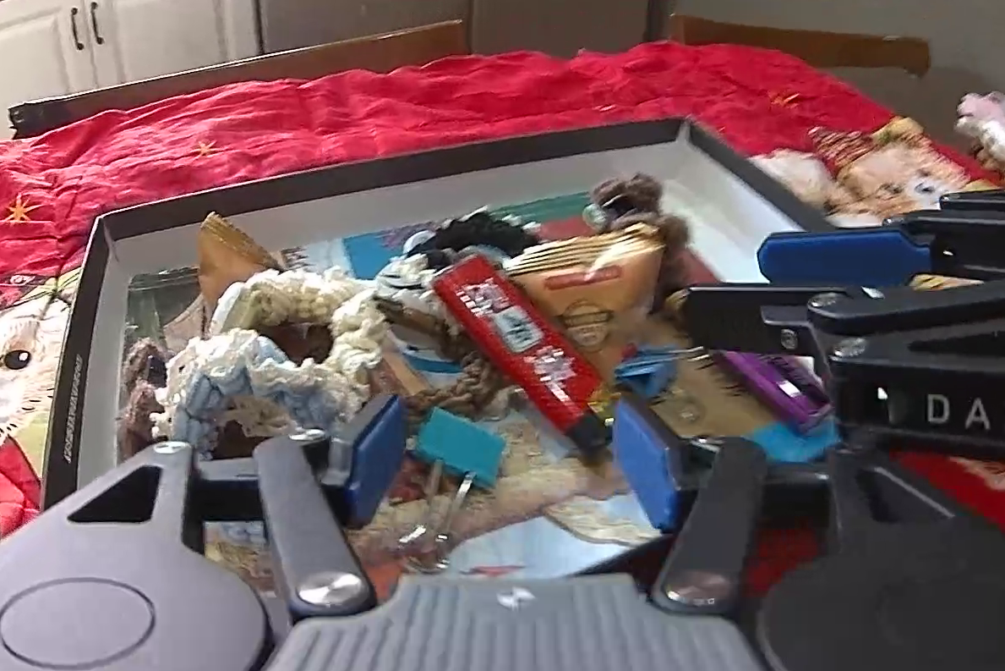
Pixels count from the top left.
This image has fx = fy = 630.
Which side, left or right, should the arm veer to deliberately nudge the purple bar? Right
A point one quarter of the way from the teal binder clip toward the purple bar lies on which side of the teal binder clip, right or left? Right
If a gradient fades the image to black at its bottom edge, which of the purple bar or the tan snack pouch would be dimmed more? The purple bar
